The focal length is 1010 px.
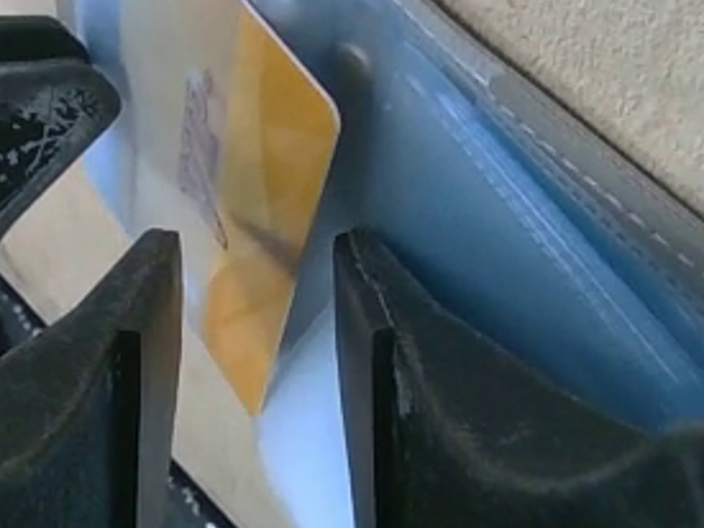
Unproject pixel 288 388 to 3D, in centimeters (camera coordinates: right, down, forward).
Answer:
(-1.2, 2.2, 18.8)

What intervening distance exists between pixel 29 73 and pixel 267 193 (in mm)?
46

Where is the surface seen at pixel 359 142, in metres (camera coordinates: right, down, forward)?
(0.001, -0.016, 0.134)

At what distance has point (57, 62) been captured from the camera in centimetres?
16.3

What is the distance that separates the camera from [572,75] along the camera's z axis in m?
0.110

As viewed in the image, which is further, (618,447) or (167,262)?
(167,262)

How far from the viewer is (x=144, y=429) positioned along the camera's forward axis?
0.331 ft

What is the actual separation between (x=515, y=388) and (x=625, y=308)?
0.022 meters

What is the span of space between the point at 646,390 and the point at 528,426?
3.2 centimetres

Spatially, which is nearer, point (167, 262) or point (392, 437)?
point (392, 437)

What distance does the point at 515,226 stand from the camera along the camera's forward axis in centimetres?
11.5

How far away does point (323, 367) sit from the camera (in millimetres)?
173

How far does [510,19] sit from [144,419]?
0.059 m

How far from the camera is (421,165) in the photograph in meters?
0.125

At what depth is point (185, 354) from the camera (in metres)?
0.245

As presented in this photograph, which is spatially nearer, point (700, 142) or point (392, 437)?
point (392, 437)

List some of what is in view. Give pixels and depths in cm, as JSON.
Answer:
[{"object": "gold card", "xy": [244, 155], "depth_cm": 14.9}]

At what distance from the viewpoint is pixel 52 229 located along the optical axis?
0.289 meters
